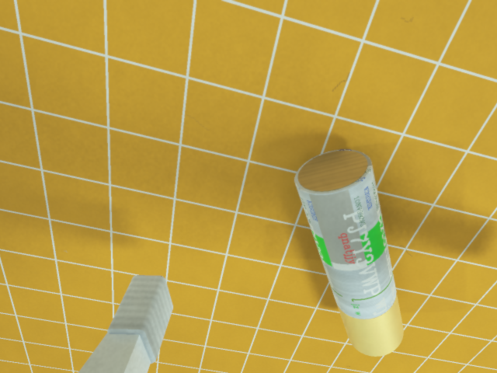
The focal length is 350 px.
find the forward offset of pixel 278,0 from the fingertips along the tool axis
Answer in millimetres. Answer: Ignoring sideways offset, pixel 278,0 is ahead of the fingertips along the approach axis by 21 millimetres.
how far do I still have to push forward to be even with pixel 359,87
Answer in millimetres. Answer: Along the tool axis, pixel 359,87 sits beyond the tool tip by 21 millimetres.
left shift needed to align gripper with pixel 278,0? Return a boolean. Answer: true
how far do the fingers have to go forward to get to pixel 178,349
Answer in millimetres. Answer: Along where the gripper points, the separation between its tips and pixel 178,349 is 18 millimetres.
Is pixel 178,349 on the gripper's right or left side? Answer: In the photo, pixel 178,349 is found to the left of the gripper.
